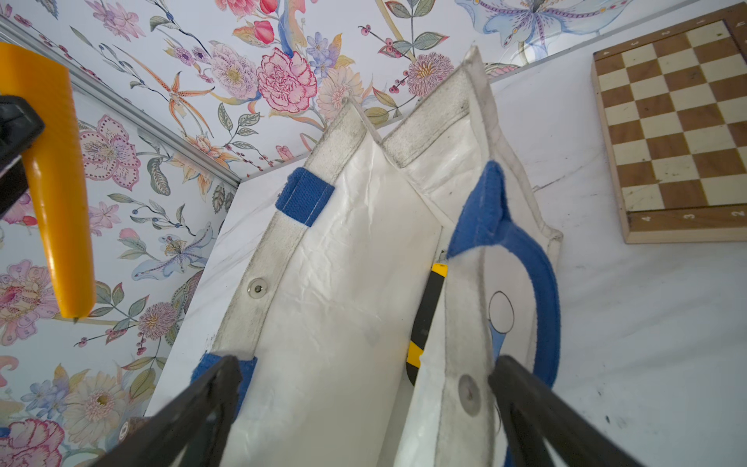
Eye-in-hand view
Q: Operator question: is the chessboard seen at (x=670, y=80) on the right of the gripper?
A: Yep
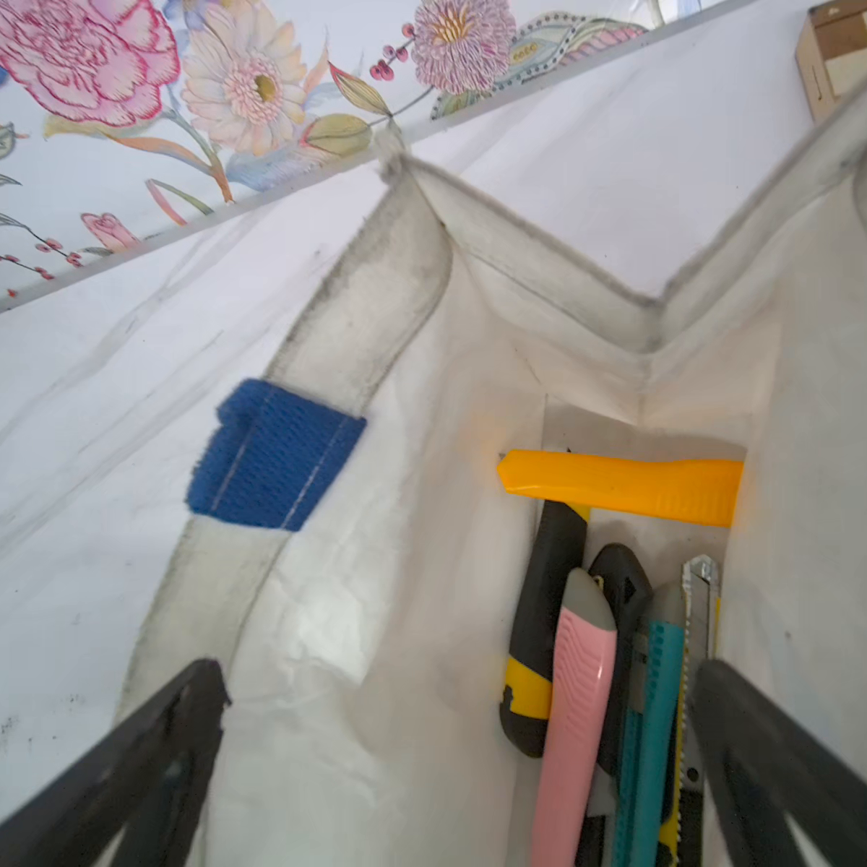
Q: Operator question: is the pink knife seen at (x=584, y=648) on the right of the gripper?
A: Yep
